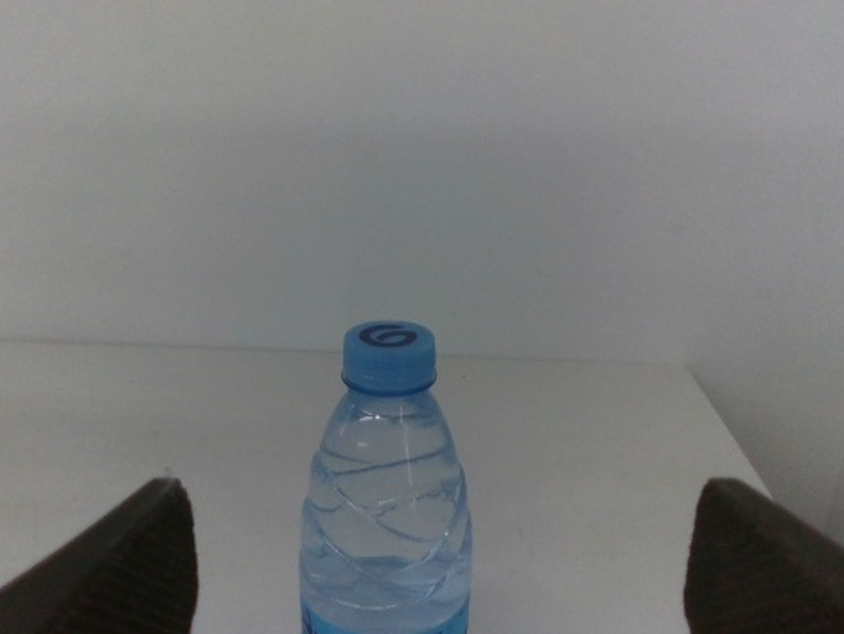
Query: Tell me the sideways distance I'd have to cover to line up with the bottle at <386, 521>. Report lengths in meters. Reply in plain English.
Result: To be in line with the bottle at <386, 521>, the fingertips should slide 0.012 m to the left.
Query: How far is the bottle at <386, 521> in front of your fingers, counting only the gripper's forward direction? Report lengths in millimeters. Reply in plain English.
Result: To be level with the bottle at <386, 521>, the gripper must still advance 128 mm.
